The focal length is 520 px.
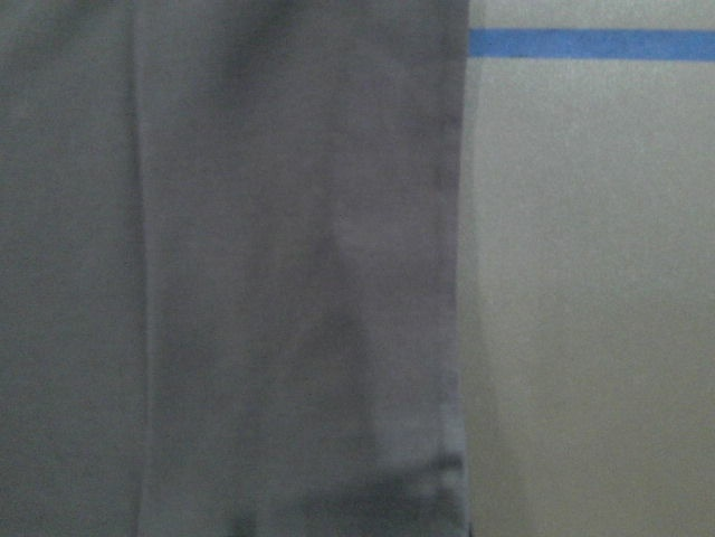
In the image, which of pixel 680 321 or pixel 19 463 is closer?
pixel 680 321

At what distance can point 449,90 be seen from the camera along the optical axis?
0.176 m

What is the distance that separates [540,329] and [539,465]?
0.139 ft

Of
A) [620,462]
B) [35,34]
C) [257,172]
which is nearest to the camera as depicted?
[620,462]

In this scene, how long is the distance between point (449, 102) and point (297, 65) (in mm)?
54

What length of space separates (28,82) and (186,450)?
0.156 m

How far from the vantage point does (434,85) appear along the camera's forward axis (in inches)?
6.96

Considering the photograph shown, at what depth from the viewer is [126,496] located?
182mm

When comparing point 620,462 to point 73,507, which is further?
point 73,507

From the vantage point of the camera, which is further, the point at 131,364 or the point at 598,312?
the point at 131,364

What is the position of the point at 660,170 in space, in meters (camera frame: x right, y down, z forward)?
(0.095, -0.030, 0.162)

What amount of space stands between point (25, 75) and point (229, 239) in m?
0.113

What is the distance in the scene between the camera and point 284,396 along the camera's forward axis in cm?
17.5

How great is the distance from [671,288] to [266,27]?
0.525 ft

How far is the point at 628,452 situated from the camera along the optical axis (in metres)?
0.157

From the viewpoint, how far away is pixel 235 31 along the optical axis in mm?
184

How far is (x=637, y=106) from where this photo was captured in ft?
0.540

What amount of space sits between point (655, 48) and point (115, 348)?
0.209 m

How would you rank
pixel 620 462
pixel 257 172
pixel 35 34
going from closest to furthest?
pixel 620 462, pixel 257 172, pixel 35 34

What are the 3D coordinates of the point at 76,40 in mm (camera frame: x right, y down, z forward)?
(-110, -88, 201)

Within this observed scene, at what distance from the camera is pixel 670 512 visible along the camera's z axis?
15.4 centimetres

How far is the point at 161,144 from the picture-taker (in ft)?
0.613

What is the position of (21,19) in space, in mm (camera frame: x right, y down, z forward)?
(-136, -100, 207)
